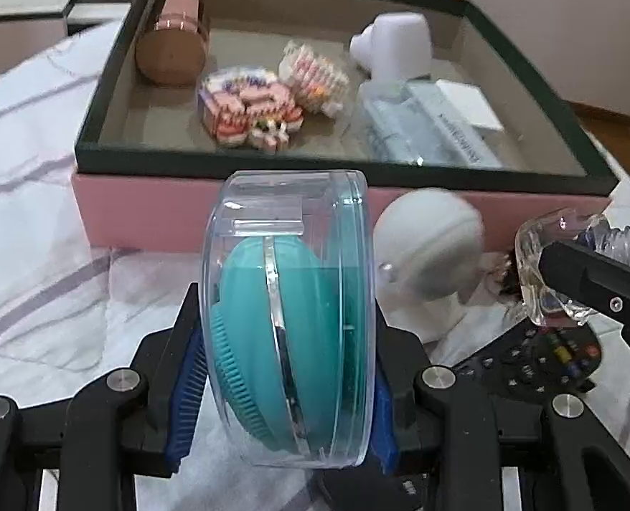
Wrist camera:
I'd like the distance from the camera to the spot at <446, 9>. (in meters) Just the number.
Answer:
0.343
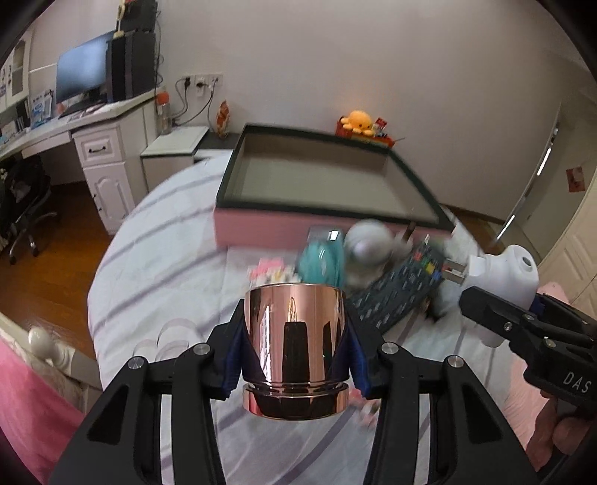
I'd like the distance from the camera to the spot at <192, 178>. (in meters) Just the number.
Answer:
0.313
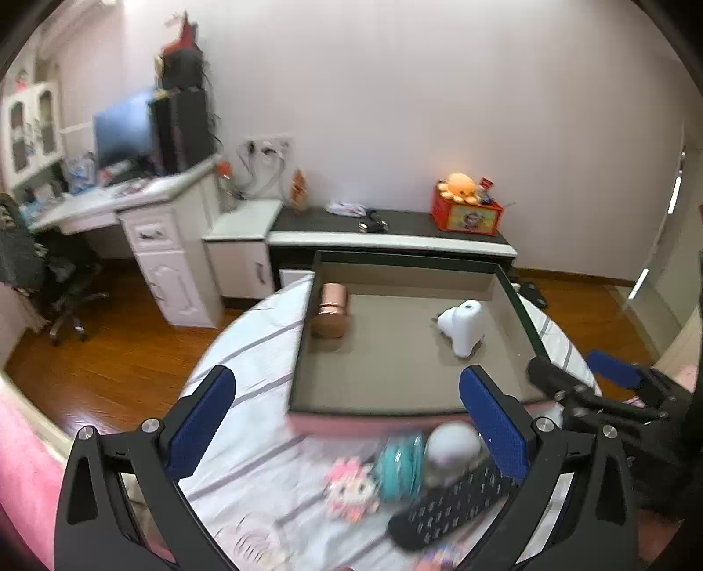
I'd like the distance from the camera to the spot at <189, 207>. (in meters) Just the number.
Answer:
0.942
